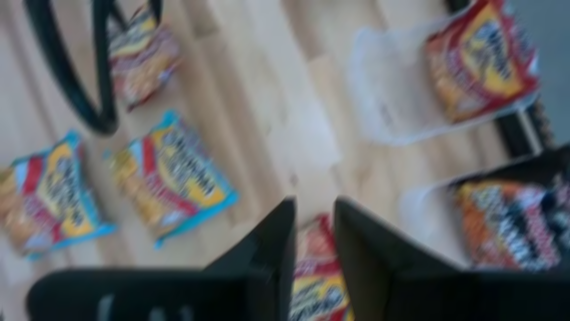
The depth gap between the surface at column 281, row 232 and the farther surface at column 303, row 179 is 31.9 cm.
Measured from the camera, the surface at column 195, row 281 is 3.3 cm away.
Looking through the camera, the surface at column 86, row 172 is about 38.6 cm away.
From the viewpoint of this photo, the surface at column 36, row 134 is 38.6 cm away.
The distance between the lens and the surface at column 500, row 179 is 32.0 cm.
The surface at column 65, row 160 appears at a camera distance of 36.2 cm.
